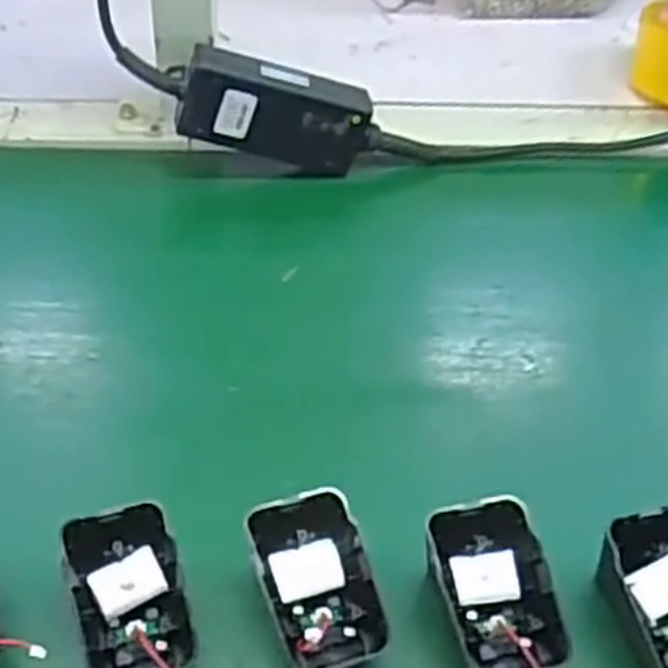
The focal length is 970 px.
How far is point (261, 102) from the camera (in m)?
0.588
